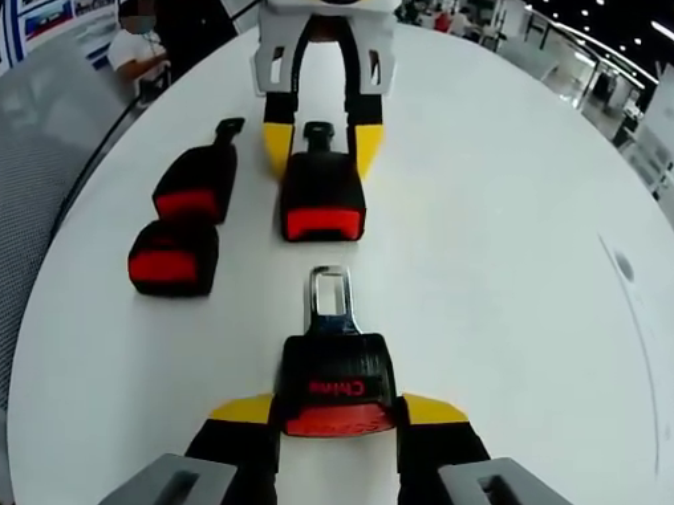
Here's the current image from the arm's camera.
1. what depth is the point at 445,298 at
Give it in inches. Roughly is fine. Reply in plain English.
Seen from the camera, the point at 445,298 lies at a depth of 6 in.
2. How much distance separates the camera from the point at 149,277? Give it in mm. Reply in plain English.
From the lens, the point at 149,277 is about 132 mm away.
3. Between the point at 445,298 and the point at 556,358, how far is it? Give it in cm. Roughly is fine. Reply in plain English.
From the point at 556,358 to the point at 445,298 it is 10 cm.
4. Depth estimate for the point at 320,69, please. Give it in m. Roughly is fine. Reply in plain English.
The estimated depth of the point at 320,69 from the camera is 0.40 m.
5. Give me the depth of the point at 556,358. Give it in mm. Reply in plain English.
From the viewpoint of this photo, the point at 556,358 is 143 mm away.
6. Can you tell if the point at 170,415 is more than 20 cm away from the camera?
no
